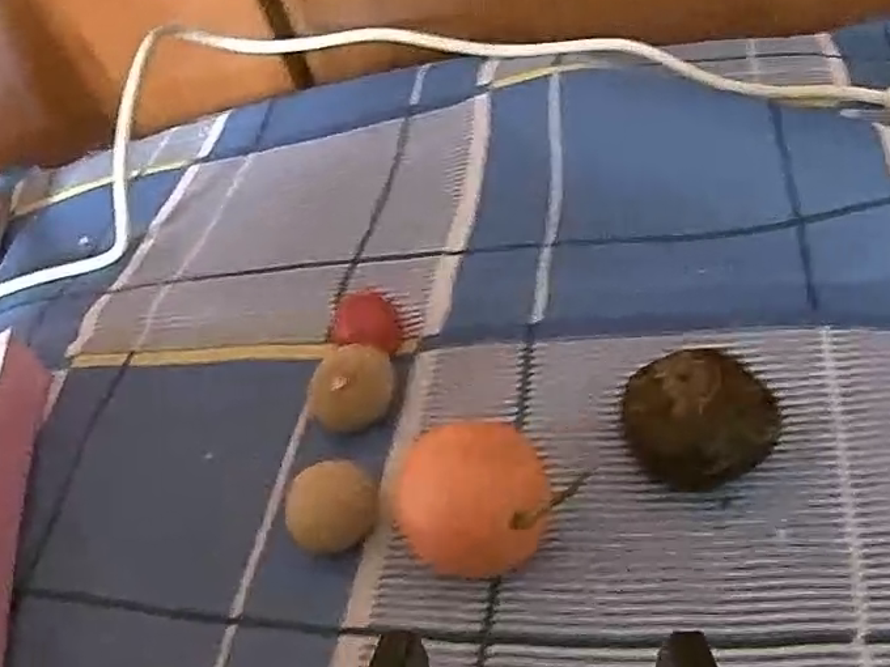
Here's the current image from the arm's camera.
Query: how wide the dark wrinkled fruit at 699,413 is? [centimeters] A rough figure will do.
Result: 4 centimeters
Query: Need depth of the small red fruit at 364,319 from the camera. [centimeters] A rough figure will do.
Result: 26 centimeters
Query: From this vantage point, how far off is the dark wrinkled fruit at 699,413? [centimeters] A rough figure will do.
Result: 21 centimeters
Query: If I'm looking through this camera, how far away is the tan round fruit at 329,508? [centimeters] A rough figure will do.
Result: 22 centimeters
